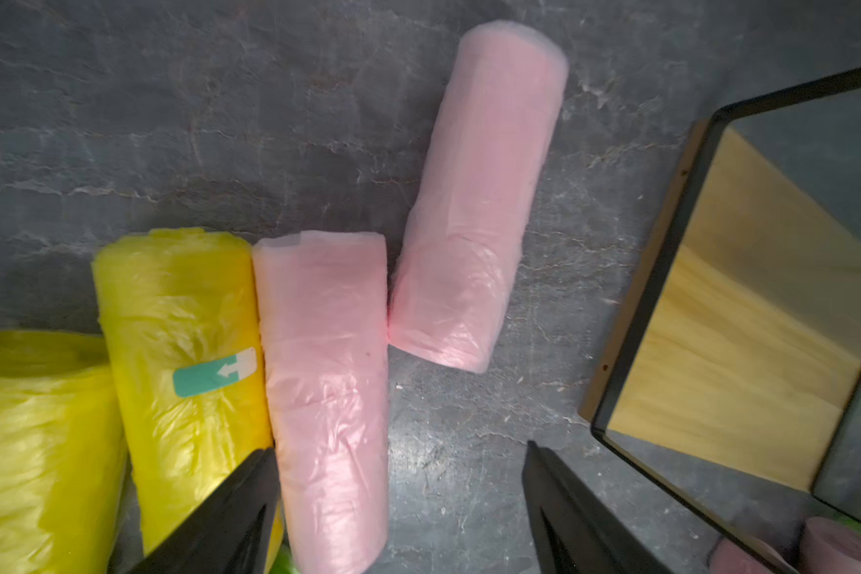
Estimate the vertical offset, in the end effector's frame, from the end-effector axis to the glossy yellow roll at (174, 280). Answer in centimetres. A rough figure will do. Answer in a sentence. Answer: The gripper should go 4cm up.
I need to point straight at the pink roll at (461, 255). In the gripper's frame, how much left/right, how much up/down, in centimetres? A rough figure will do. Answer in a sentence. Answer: Go 3cm to the right and 4cm up.
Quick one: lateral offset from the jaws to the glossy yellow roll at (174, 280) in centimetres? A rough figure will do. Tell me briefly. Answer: Roughly 8cm to the left.
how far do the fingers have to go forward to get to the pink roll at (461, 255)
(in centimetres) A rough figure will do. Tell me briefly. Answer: Still 7cm.
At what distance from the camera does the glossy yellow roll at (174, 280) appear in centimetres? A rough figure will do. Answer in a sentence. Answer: It's 11cm away.
